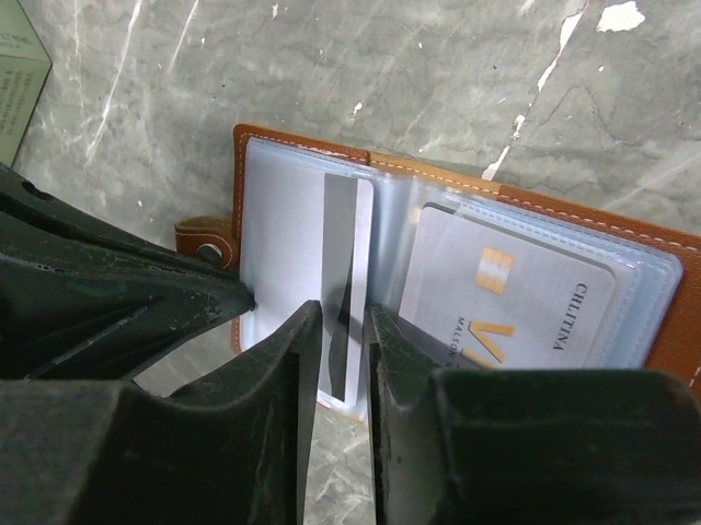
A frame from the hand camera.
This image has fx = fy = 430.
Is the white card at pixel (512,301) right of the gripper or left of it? Right
